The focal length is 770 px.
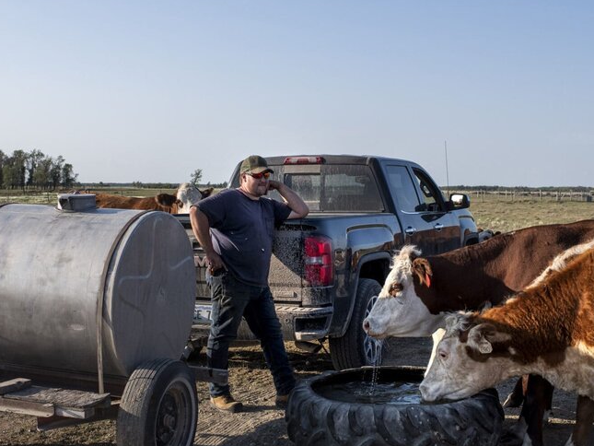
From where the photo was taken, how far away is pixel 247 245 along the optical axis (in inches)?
239

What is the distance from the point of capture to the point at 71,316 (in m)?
4.78

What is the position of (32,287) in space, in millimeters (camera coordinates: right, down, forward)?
(-1655, 407, 4849)

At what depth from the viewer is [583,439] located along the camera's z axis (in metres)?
5.11

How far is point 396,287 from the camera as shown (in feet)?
21.6

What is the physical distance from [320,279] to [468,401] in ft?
6.78

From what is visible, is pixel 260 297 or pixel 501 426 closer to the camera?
pixel 501 426

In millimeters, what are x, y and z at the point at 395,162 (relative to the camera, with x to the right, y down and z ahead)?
(1155, -706, 8939)

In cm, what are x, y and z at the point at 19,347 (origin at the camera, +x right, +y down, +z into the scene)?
(-180, 81, 503)

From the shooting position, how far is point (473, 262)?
6.67 m

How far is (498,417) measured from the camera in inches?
210

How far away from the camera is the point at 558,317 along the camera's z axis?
198 inches

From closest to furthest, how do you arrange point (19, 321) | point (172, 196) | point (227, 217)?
1. point (19, 321)
2. point (227, 217)
3. point (172, 196)

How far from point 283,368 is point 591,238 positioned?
2936 millimetres

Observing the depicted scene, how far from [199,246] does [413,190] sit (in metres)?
3.25

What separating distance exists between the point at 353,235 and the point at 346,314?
75 centimetres

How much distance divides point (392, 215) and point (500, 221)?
108ft

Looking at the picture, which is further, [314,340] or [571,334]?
[314,340]

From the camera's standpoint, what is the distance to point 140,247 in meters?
4.94

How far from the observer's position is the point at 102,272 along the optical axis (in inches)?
185

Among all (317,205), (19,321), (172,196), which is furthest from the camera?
(172,196)

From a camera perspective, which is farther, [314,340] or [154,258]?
[314,340]

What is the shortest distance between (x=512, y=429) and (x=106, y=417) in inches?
119
